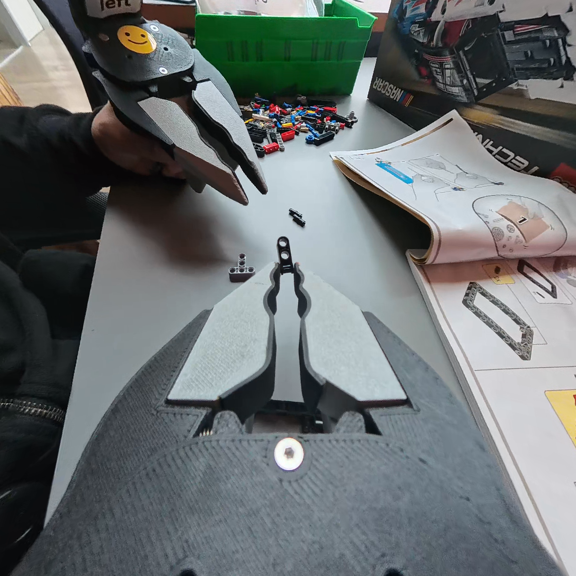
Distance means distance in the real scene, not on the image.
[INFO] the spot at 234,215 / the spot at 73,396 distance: 20.0 cm
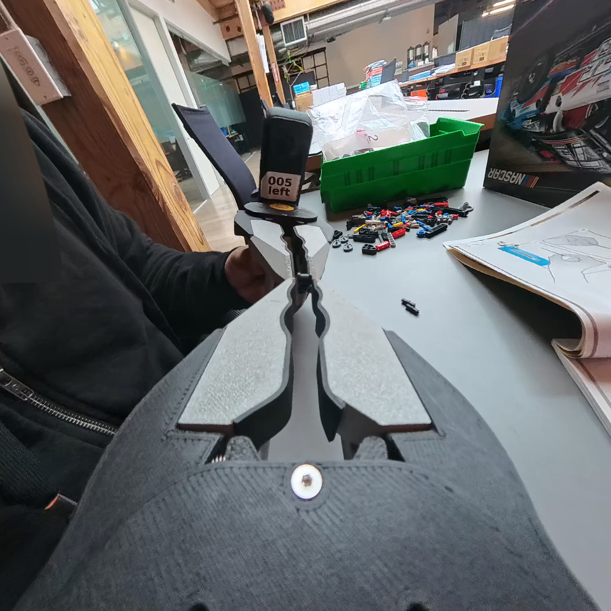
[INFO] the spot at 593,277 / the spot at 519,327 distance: 6.6 cm
